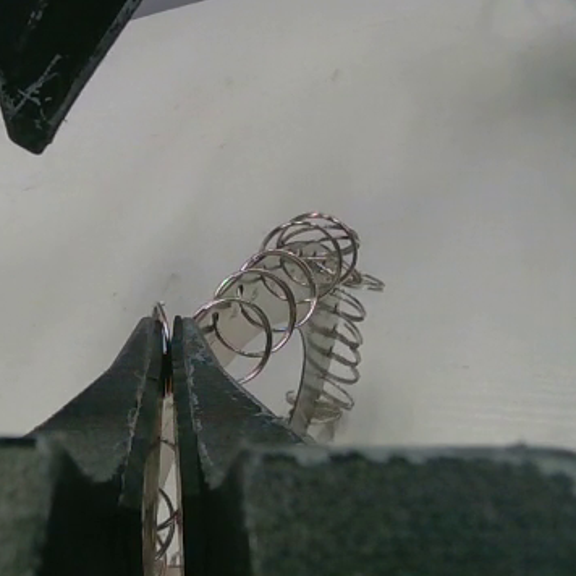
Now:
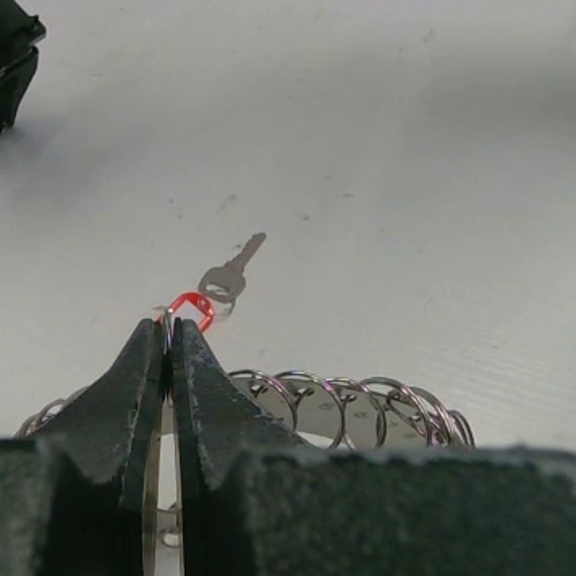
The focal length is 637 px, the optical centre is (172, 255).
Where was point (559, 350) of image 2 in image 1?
[531, 353]
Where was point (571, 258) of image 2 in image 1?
[522, 254]
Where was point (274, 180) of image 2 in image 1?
[212, 247]
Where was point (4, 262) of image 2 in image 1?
out of view
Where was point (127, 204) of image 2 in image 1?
[72, 306]
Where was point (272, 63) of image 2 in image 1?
[194, 136]
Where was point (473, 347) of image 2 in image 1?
[442, 371]
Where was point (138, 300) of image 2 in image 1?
hidden
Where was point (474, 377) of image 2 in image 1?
[450, 404]
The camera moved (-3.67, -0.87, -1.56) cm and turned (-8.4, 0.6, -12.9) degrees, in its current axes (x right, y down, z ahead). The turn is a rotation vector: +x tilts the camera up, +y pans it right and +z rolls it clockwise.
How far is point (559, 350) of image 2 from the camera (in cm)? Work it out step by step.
Match in image 1: (531, 353)
Lens distortion: small
Corrected for the turn = (531, 353) rotated by (8.4, -0.6, 12.9) degrees = (495, 334)
Shift in x = 495 - 559 = -64 px
Pixels from centre = 495 - 172 = 323 px
Depth = (focal length · move right - pixels from centre · move ahead) / shift = (637 · (-3.67) - 323 · (-1.56)) / (-64) = (-2337.79 - (-503.88)) / (-64) = -1833.91 / (-64) = 28.7 cm
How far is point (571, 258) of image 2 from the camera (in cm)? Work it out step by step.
Match in image 1: (522, 254)
Lens distortion: too large to triangulate
Depth by eye ≈ 31.4 cm
